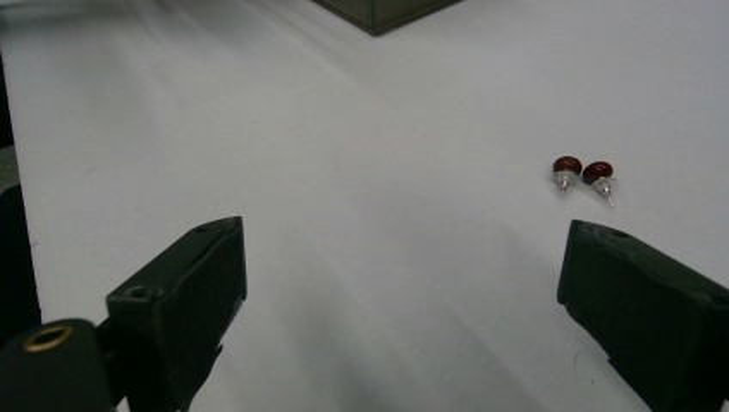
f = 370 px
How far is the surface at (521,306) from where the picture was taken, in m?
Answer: 0.130 m
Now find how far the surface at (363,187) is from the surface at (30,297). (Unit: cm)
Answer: 14.5 cm
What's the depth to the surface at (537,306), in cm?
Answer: 12.9 cm
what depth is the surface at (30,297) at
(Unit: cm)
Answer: 15.1 cm
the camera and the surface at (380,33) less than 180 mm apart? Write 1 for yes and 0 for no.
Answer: 0
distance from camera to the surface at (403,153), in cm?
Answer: 18.2 cm
